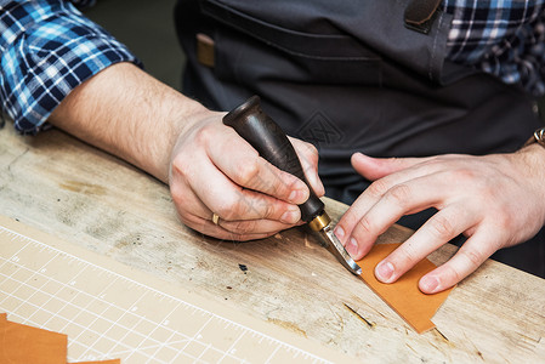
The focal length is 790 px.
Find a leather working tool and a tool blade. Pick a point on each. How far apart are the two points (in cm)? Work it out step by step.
Leather working tool: pixel (289, 164), depth ≈ 56.1 cm
Tool blade: pixel (339, 250), depth ≈ 58.4 cm
Difference across the image ≈ 7.3 cm
Depth difference = 58.4 − 56.1 = 2.3 cm
Total distance = √(difference across the image² + depth difference²) = √(7.3² + 2.3²) = 7.7 cm
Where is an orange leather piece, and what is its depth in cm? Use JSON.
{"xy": [404, 289], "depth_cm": 57.0}
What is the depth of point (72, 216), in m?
0.616
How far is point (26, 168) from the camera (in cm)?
66.5
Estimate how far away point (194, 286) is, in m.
0.563
